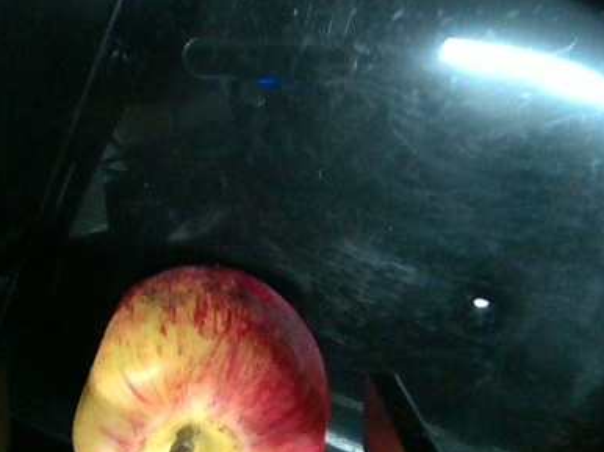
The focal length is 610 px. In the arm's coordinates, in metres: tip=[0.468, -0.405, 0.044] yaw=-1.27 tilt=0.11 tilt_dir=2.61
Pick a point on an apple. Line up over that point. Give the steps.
Apple: pixel (205, 405)
Spot straight below the gripper: (186, 406)
Gap right in the picture ≈ 0.007 m
Gap up in the picture ≈ 0.010 m
Picture right, in the arm's axes = (cos(yaw), sin(yaw)) = (cos(-1.27), sin(-1.27)) = (0.296, -0.955)
Picture up, in the arm's axes = (-sin(yaw), cos(yaw)) = (0.955, 0.296)
Move = gap right × picture right + gap up × picture up = 0.007 × (0.296, -0.955) + 0.010 × (0.955, 0.296) = (0.012, -0.004) m
Goal = tip + move = (0.468, -0.405) + (0.012, -0.004) = (0.480, -0.409) m
Distance to move = √(0.012² + (-0.004)²) = 0.013 m
Already lined up (within 0.02 m)? 0.013 < 0.02, so yes
